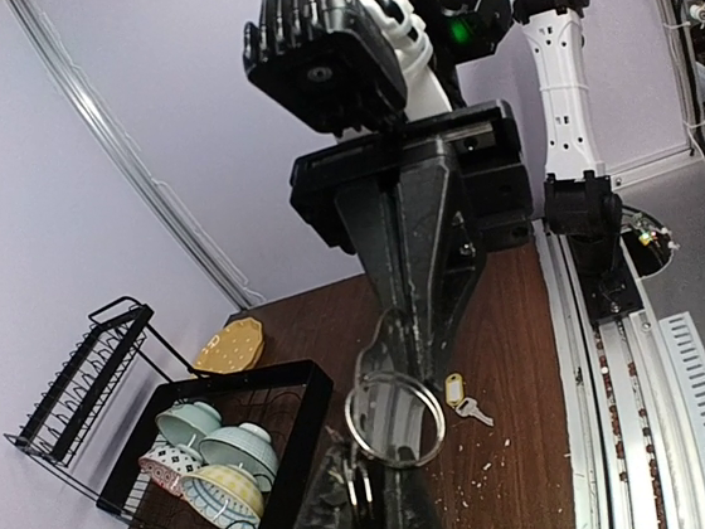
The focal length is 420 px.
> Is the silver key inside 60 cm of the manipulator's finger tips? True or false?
true
